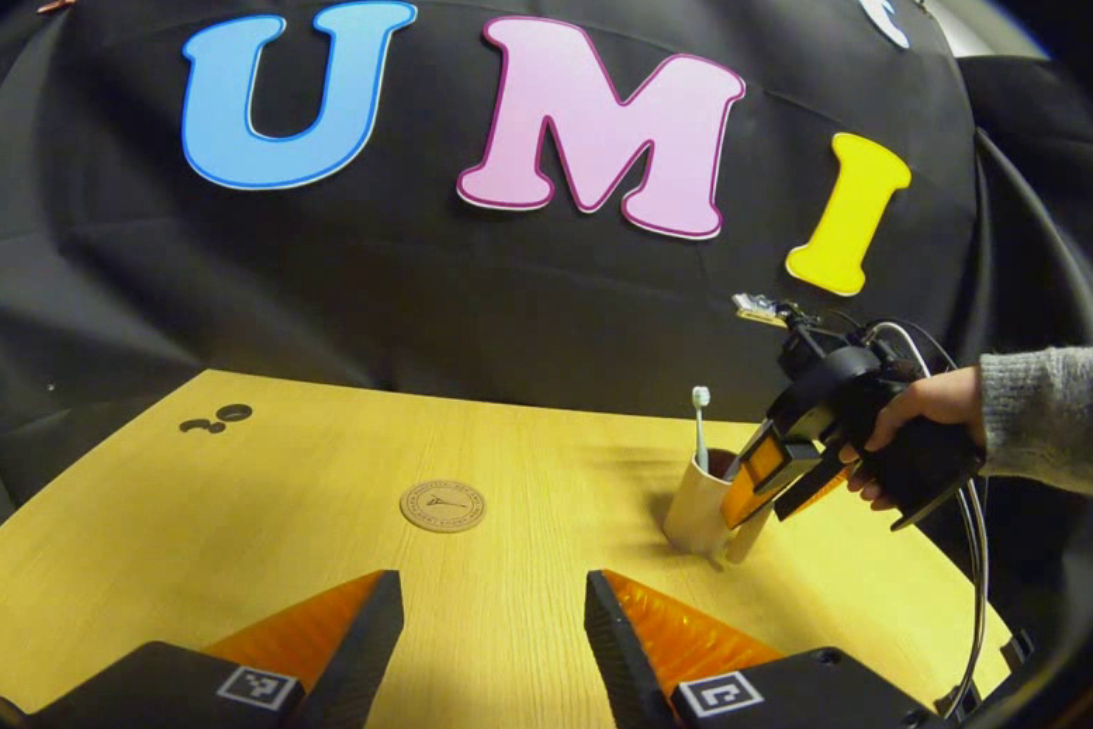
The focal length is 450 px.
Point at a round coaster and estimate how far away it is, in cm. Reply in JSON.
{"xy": [443, 505], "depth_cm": 46.4}
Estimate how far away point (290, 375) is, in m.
0.680
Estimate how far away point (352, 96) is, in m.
0.423
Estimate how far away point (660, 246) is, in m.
0.562
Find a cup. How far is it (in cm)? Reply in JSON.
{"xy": [698, 512], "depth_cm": 40.2}
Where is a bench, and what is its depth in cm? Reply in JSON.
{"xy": [279, 524], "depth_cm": 38.6}
